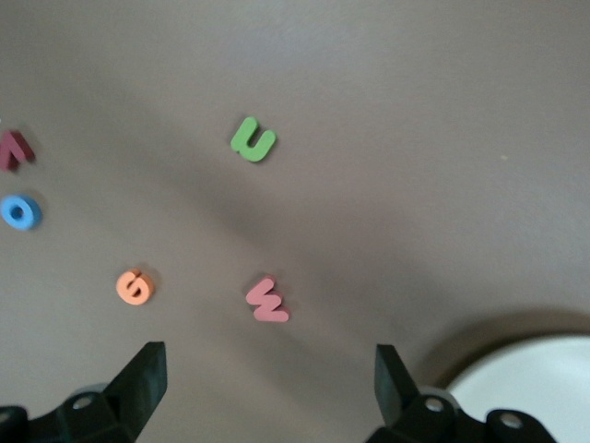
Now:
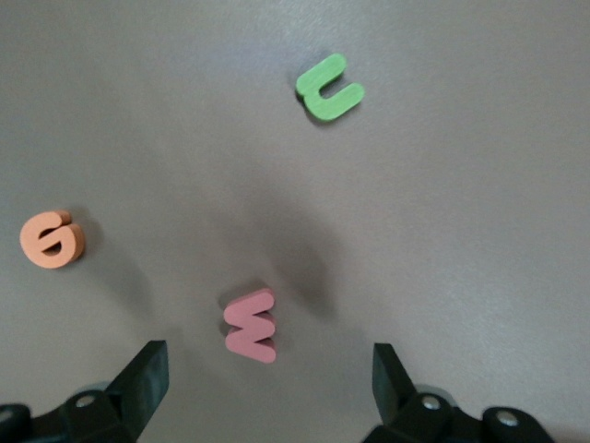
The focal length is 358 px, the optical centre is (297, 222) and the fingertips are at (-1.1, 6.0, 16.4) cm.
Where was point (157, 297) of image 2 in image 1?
[205, 301]
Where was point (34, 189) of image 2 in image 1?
[114, 262]
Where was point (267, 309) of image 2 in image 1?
[271, 288]
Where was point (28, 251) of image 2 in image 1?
[124, 297]
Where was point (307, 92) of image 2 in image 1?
[240, 148]
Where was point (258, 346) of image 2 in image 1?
[275, 312]
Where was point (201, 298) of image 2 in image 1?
[231, 293]
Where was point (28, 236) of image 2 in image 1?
[121, 289]
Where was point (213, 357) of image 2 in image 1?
[251, 327]
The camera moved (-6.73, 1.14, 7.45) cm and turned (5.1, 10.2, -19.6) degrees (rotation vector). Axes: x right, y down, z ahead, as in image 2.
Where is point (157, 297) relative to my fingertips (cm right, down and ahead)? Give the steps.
Match in image 1: (205, 301)
Lens distortion: small
With the camera's turn undone = (205, 301) rotated by (-5.1, -10.2, 19.6) degrees = (102, 291)
Disparity in x = 102 - 157 = -55 px
Pixels from centre = 102 - 297 = -195 px
Depth = (focal length * move right - pixels from centre * move ahead) / disparity = (358 * (-6.73) - (-195) * 7.45) / (-55) = (-2409.34 - (-1452.75)) / (-55) = -956.59 / (-55) = 17.4 cm
Right of the camera = (x - centre x) * depth / focal length = (157 - 297) * 17.4 / 358 = -6.8 cm
Down from the camera = (y - centre y) * depth / focal length = (297 - 222) * 17.4 / 358 = 3.6 cm
Offset = (right, down, depth) - fingertips = (-6.8, 3.6, 17.4) - (-1.1, 6.0, 16.4) = (-5.7, -2.4, 1.0) cm
Between the fingers? no
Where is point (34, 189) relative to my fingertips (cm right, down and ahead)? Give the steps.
Match in image 1: (114, 262)
Lens distortion: small
With the camera's turn undone = (114, 262) rotated by (-5.1, -10.2, 19.6) degrees = (15, 217)
Disparity in y = 217 - 189 = 28 px
Pixels from centre = 217 - 222 = -5 px
Depth = (focal length * move down - pixels from centre * move ahead) / disparity = (358 * 1.14 - (-5) * 7.45) / 28 = (408.12 - (-37.25)) / 28 = 445.37 / 28 = 15.9 cm
Right of the camera = (x - centre x) * depth / focal length = (34 - 297) * 15.9 / 358 = -11.7 cm
Down from the camera = (y - centre y) * depth / focal length = (189 - 222) * 15.9 / 358 = -1.5 cm
Offset = (right, down, depth) - fingertips = (-11.7, -1.5, 15.9) - (-1.1, 6.0, 16.4) = (-10.6, -7.5, -0.5) cm
Between the fingers? no
